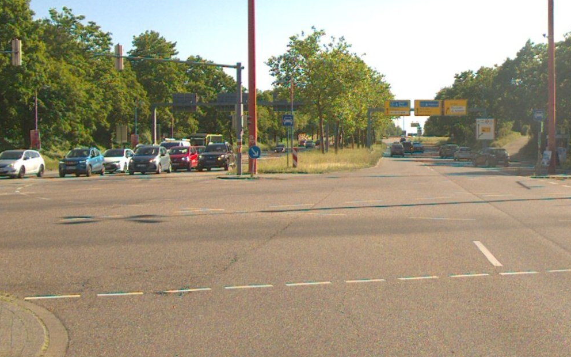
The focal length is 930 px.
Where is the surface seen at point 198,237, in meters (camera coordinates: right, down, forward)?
(-1.45, 0.94, 15.97)

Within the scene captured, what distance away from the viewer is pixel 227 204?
24499 millimetres

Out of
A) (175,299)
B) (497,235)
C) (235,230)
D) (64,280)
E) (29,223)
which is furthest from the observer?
(29,223)

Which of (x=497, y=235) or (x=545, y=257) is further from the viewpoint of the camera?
(x=497, y=235)

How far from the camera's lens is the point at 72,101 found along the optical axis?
78277 mm

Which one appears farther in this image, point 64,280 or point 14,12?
point 14,12

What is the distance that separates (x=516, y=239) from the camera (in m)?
15.3

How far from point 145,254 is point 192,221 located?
5579 millimetres

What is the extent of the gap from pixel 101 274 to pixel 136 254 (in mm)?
1824

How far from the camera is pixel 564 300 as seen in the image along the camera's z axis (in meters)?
9.42

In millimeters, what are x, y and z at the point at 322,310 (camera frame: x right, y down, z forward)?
(366, 1239, 9213)

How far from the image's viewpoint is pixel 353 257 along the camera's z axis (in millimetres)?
13016

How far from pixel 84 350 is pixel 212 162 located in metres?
47.8

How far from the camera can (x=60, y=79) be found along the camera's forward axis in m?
78.8

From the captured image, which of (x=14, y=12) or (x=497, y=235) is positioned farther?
(x=14, y=12)

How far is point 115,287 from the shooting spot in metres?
10.7

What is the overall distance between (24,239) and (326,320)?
28.3ft

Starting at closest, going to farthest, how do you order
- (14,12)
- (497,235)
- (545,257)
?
(545,257)
(497,235)
(14,12)

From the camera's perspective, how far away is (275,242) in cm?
1513

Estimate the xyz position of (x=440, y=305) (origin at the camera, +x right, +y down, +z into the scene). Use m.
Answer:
(1.55, 1.22, 9.25)

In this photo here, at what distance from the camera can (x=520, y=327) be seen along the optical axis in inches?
317

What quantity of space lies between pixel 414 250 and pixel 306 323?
5.76 metres

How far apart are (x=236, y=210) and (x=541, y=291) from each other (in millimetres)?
12774
